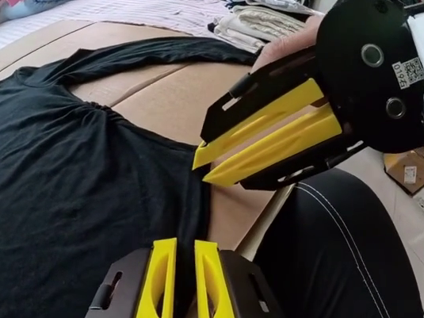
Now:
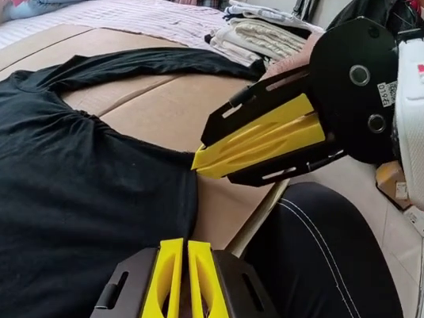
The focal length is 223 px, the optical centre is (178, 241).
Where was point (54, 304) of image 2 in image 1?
[74, 299]
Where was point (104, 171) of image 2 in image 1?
[118, 162]
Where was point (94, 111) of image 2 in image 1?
[105, 102]
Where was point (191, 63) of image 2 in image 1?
[198, 51]
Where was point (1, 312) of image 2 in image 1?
[18, 310]
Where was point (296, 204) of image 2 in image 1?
[314, 188]
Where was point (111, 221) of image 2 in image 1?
[129, 212]
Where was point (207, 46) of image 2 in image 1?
[211, 34]
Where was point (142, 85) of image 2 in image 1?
[151, 74]
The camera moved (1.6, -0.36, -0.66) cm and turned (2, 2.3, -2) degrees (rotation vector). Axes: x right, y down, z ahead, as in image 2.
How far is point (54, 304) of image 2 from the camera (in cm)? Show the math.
Match in image 1: (74, 299)
Lens distortion: too large to triangulate
Estimated depth ≈ 24.0 cm
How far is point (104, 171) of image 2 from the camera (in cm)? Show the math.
Match in image 1: (118, 162)
Lens distortion: too large to triangulate
Estimated depth ≈ 31.7 cm
